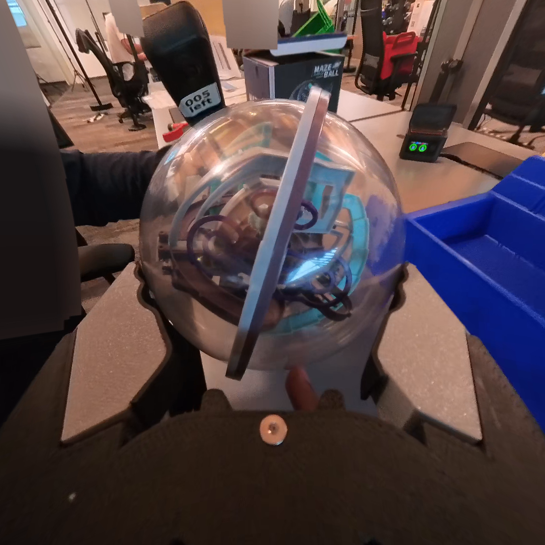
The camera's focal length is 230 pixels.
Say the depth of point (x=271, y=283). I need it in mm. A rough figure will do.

about 79 mm

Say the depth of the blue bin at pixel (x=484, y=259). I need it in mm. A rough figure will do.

about 299 mm

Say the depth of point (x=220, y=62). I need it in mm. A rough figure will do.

about 1215 mm

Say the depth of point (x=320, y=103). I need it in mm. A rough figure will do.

about 85 mm

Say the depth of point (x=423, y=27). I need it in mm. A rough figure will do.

about 2125 mm

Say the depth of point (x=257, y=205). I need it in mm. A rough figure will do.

about 94 mm

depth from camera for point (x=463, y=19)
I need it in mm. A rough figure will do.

about 614 mm

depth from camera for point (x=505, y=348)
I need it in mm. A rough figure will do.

about 160 mm

